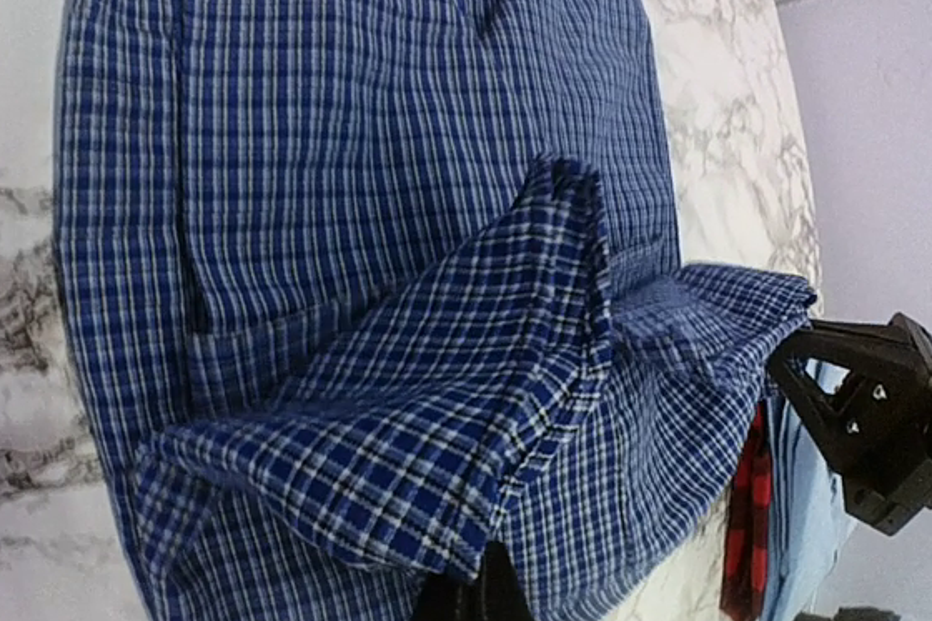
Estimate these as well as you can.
left or right from the fingertips to the cloth at pixel [388, 328] ... Left.
the cloth at pixel [388, 328] along-axis offset from the jaw tips ... 64 millimeters.
Gripper-view vertical move to the cloth at pixel [388, 328] ... Up.
